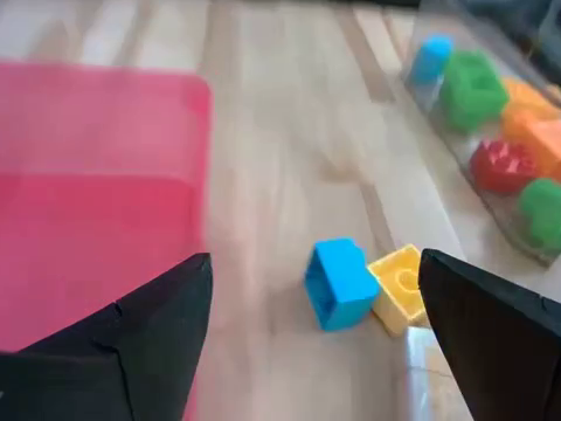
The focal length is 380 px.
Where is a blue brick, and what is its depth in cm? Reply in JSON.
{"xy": [339, 283], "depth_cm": 17.0}
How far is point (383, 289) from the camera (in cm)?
18.1
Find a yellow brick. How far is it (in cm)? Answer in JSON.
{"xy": [396, 287], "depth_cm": 18.4}
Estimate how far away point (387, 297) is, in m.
0.18
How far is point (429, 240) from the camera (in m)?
0.23
